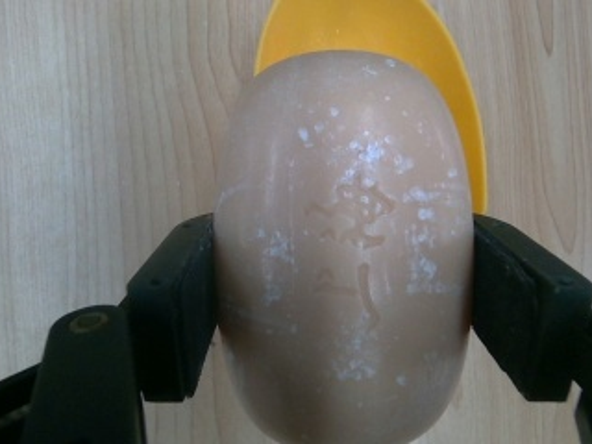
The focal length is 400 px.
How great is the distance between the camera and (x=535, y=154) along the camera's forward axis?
0.629ft

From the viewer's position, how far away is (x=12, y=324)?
177 millimetres

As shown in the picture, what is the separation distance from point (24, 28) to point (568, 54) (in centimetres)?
25.8

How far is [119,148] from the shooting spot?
0.598ft

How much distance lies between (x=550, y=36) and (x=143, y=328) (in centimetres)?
22.6

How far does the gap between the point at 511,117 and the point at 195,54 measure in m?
0.154

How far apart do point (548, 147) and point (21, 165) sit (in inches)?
9.68

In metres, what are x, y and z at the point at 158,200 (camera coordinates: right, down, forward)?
(-0.062, -0.010, 0.182)

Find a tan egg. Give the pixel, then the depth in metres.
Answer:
[343, 245], 0.074 metres

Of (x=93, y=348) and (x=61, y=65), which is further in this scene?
(x=61, y=65)

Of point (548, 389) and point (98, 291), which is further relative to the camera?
point (98, 291)

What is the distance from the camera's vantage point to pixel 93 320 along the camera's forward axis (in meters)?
0.068

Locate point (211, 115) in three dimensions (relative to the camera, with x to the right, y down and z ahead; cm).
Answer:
(-3.8, -4.9, 18.5)

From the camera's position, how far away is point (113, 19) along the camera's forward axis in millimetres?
185

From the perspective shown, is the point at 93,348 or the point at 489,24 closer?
the point at 93,348

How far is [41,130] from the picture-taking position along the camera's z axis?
181mm

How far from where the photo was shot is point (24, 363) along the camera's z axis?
0.176 meters

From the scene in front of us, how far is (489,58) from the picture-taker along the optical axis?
0.633 ft
